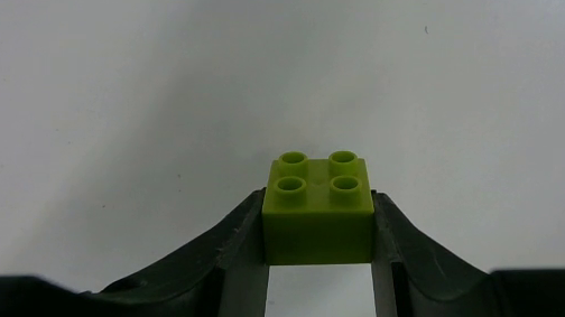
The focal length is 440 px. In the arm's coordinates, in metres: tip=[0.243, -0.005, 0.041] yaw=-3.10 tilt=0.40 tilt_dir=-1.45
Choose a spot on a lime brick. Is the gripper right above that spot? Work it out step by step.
Lime brick: at (318, 211)
Where the gripper would land: (321, 201)
Gap right in the picture ≈ 0.000 m
Gap up in the picture ≈ 0.010 m (as if seen from straight overhead; perspective puts the point's pixel below the landing spot)
Picture right, in the arm's axes = (cos(yaw), sin(yaw)) = (cos(-3.10), sin(-3.10)) = (-0.999, -0.042)
Picture up, in the arm's axes = (-sin(yaw), cos(yaw)) = (0.042, -0.999)
Move = gap right · picture right + gap up · picture up = 0.000 · (-0.999, -0.042) + 0.010 · (0.042, -0.999) = (0.000, -0.010) m
Target = tip + move = (0.243, -0.005) + (0.000, -0.010) = (0.243, -0.015) m
Distance to move = √(0.000² + (-0.010)²) = 0.010 m
Lined up (within 0.02 m)? 0.010 < 0.02, so yes
